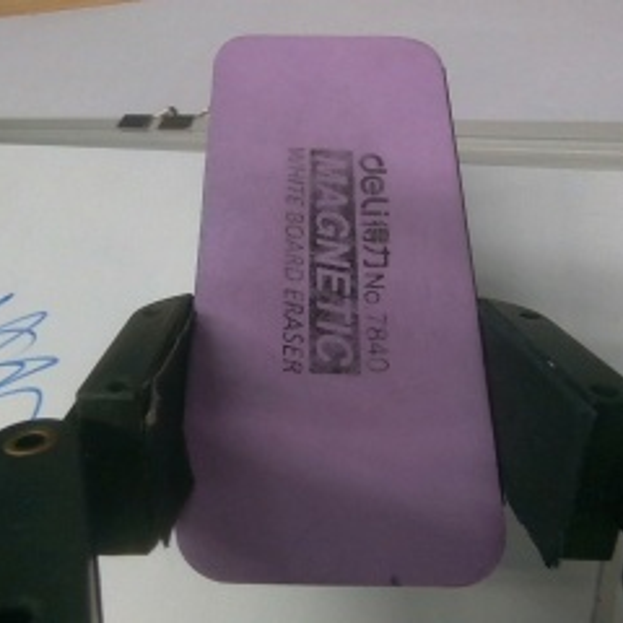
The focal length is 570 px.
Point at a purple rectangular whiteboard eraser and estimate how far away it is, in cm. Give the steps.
Pixel: (341, 447)
Edges: (198, 311), (473, 311)
Size in pixels = 473 − 198 = 275 px
Physical size ≈ 4.5 cm
Depth = focal length × physical size ÷ size in pixels = 570 × 4.5 ÷ 275 = 9.3 cm
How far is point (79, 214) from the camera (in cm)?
25.0
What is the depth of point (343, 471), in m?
0.085
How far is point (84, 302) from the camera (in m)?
0.222
